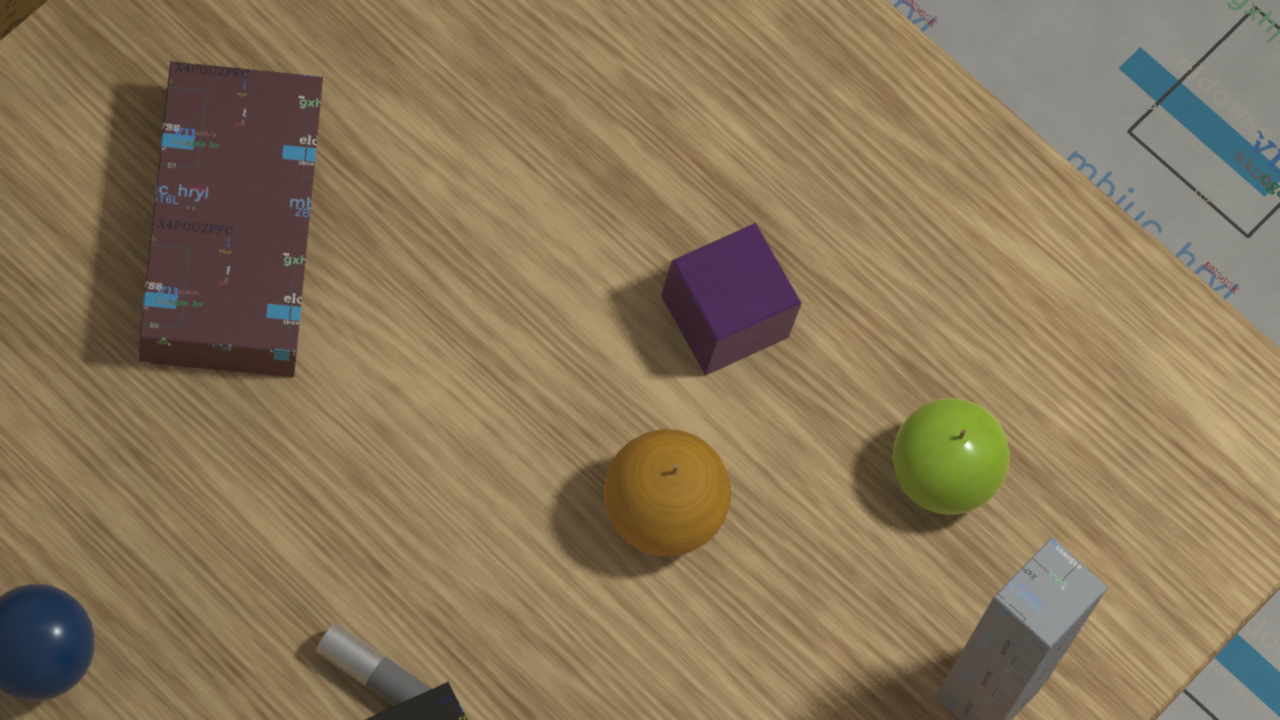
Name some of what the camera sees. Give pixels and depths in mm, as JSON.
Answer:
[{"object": "box", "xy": [231, 220], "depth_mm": 2578}, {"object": "block", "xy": [730, 298], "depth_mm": 2577}]

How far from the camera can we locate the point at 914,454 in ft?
8.39

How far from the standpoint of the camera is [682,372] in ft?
8.59

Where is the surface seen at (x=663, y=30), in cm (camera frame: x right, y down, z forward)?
(1.5, -20.5, 270.3)

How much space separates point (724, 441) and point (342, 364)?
233 mm

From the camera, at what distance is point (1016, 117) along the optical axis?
2.71m

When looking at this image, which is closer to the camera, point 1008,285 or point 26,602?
point 26,602

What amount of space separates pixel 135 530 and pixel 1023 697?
1.724 feet

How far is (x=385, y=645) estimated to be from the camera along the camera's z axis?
2.53 meters

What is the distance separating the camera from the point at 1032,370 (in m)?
2.65

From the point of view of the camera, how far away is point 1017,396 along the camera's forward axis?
2637 mm

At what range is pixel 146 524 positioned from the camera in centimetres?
254.5

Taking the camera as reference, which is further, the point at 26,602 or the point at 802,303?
the point at 802,303

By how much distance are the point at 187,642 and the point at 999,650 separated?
471 mm

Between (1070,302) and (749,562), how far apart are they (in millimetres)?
266

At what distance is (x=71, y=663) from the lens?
8.053 feet

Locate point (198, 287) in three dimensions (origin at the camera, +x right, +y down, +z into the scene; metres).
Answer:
(-0.260, -0.043, 2.560)
